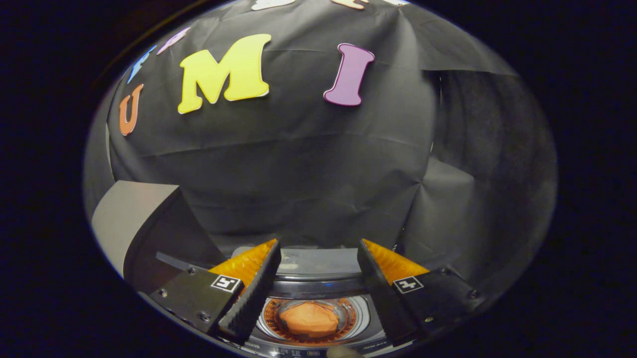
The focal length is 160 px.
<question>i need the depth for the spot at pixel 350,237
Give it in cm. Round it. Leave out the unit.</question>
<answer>82</answer>
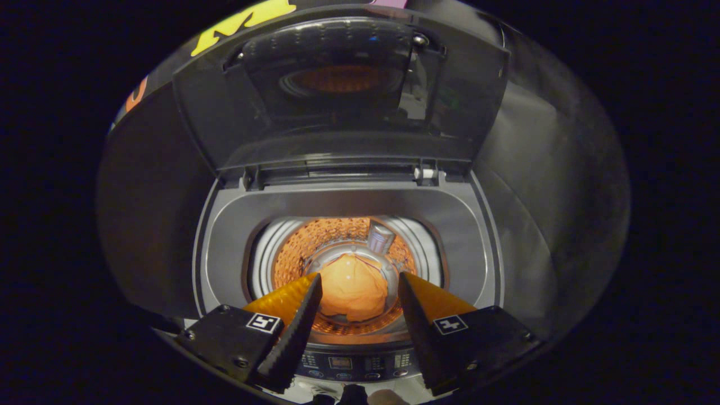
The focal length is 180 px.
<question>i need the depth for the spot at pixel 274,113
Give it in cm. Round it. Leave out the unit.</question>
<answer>18</answer>
